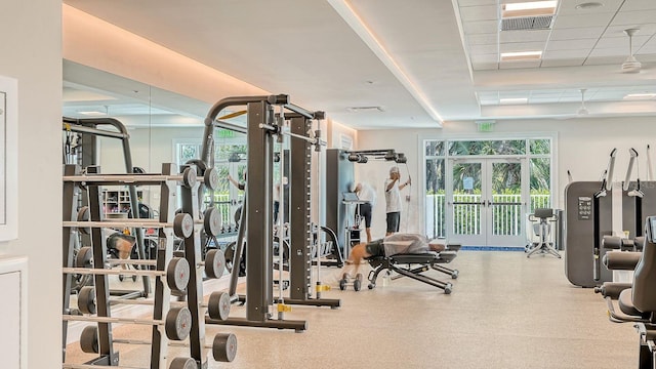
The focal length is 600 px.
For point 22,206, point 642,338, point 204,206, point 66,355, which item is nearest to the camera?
point 22,206

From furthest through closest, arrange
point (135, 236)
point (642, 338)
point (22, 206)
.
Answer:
point (135, 236) → point (642, 338) → point (22, 206)

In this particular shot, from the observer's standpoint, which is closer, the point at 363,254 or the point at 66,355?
the point at 66,355

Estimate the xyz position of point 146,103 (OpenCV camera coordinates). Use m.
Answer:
(-1.67, -0.75, 5.51)

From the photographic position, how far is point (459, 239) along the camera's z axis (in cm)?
1277

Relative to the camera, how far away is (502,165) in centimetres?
1266

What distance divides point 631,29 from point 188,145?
4.78 meters

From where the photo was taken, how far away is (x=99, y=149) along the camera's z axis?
505 cm

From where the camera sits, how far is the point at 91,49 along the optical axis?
15.3ft

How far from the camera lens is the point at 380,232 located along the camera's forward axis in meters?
13.2

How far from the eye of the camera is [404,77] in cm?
737

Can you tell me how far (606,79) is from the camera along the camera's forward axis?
8.34 m

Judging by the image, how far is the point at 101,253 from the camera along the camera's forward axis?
3.54 metres

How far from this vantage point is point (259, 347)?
437 cm

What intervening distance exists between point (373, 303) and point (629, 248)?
243 centimetres

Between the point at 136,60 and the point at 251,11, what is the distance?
56.1 inches

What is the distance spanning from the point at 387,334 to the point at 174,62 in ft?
10.8

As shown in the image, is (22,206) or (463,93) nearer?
(22,206)

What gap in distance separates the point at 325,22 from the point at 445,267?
206 inches

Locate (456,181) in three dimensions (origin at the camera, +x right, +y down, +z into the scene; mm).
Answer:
(2767, -55, 12914)

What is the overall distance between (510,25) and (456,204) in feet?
23.2

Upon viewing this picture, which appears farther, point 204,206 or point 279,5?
point 204,206

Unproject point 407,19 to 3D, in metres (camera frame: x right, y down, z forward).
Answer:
(0.67, -1.39, 5.09)
